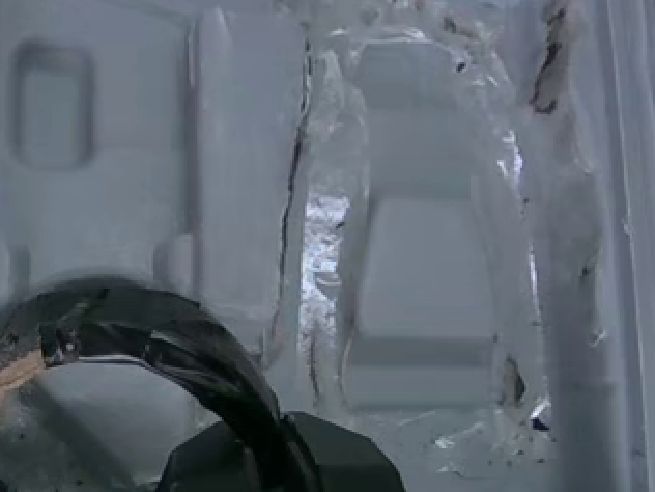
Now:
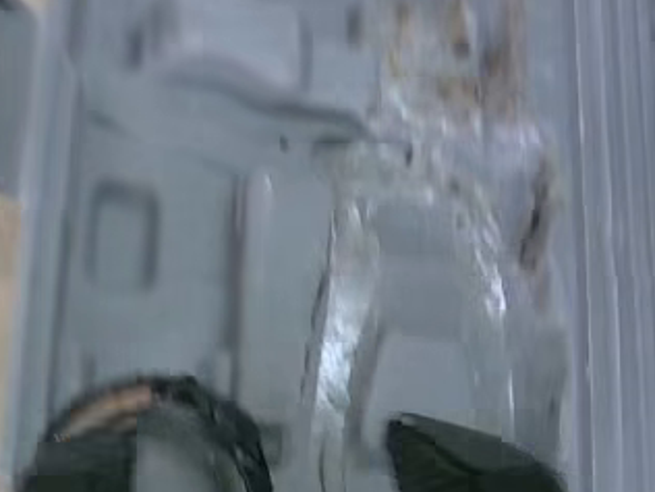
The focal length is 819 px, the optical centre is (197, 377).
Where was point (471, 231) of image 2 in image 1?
[474, 74]
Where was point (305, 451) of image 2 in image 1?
[293, 345]
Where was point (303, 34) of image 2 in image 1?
out of view
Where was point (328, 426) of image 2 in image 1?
[317, 315]
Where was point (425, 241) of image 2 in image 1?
[420, 89]
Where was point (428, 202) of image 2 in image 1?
[420, 42]
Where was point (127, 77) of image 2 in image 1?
out of view
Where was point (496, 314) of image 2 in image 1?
[510, 170]
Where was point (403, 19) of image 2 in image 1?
out of view
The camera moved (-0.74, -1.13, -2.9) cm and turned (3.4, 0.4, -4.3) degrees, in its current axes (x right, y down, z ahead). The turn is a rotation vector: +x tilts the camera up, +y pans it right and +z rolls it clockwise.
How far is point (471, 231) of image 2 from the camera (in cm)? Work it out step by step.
In image 1: (474, 74)
Lens distortion: small
With the camera's turn undone = (474, 74) rotated by (-3.4, -0.4, 4.3) degrees = (482, 149)
Parallax in y = 149 − 231 = -82 px
Pixels from centre = 149 − 377 = -228 px
Depth = (focal length × move down − pixels from centre × move ahead) / parallax = (819 × (-1.13) − (-228) × (-2.9)) / (-82) = (-925.47 − 661.2) / (-82) = -1586.67 / (-82) = 19.3 cm
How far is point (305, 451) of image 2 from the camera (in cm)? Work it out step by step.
In image 1: (293, 345)
Lens distortion: small
With the camera's turn undone = (293, 345) rotated by (-3.4, -0.4, 4.3) degrees = (287, 401)
Parallax in y = 401 − 451 = -50 px
Pixels from centre = 401 − 377 = 24 px
Depth = (focal length × move down − pixels from centre × move ahead) / parallax = (819 × (-1.13) − 24 × (-2.9)) / (-50) = (-925.47 − (-69.6)) / (-50) = -855.87 / (-50) = 17.1 cm
